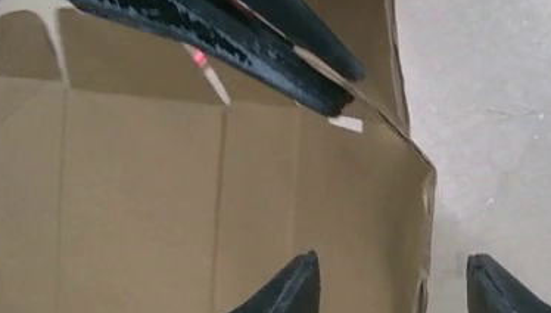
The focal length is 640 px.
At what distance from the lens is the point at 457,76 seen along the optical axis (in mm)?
345

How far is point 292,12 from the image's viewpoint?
0.434 feet

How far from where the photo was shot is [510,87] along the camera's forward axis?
13.03 inches

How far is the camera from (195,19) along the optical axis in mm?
128

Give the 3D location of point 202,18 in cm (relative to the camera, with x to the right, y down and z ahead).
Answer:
(-1.4, -2.7, 12.8)

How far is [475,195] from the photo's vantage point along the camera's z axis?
31.9 centimetres

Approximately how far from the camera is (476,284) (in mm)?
114

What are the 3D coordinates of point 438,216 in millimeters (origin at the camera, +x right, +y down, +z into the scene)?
(83, 31, 322)

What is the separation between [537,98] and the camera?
0.32 meters

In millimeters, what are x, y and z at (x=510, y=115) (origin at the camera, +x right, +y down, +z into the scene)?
(125, -21, 326)

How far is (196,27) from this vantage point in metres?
0.13

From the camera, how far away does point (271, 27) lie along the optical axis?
134 mm
